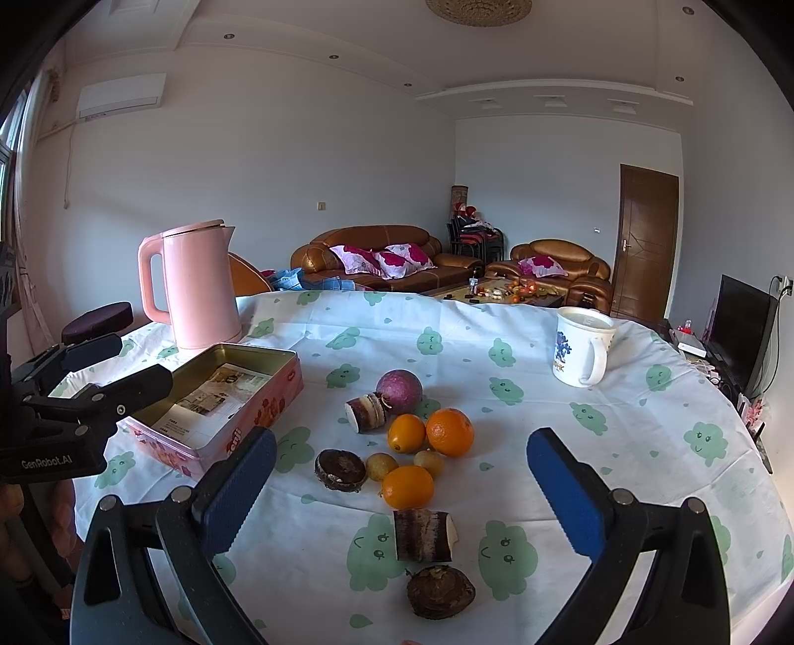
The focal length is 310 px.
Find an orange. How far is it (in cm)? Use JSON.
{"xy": [450, 430], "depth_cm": 26.3}
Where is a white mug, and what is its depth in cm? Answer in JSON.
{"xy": [585, 332], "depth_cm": 35.3}
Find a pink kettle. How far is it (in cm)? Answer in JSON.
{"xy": [202, 314], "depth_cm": 44.7}
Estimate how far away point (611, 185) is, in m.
2.93
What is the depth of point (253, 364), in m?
0.40
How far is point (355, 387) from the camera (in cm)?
38.7
